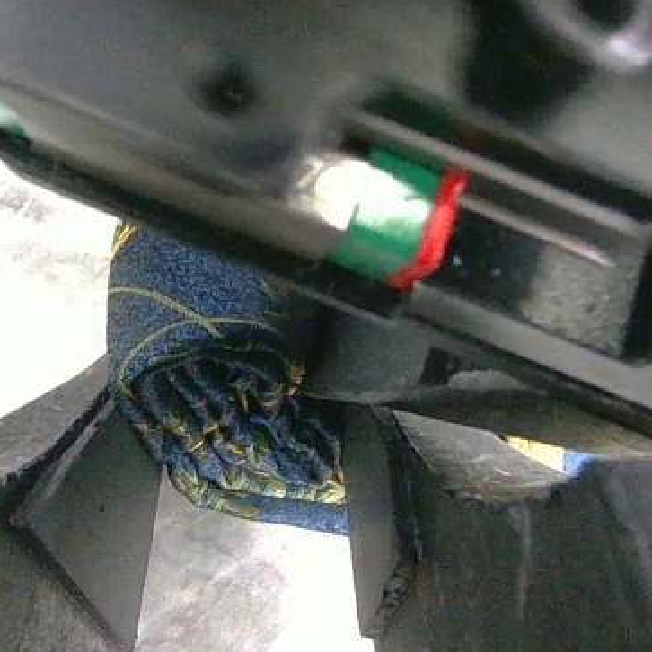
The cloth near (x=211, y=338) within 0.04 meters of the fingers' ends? no
